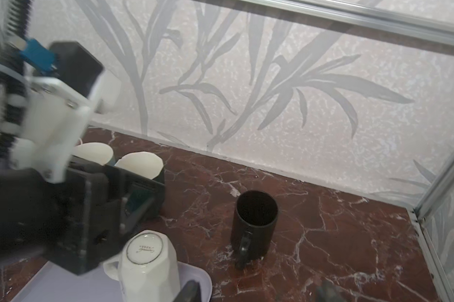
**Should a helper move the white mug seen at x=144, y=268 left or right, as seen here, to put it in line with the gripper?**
Right

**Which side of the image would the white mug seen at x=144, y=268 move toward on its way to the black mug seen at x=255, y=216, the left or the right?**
Right

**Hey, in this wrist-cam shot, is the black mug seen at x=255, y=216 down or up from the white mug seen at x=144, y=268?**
Up

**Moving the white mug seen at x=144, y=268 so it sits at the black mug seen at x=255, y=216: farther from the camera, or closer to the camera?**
Farther

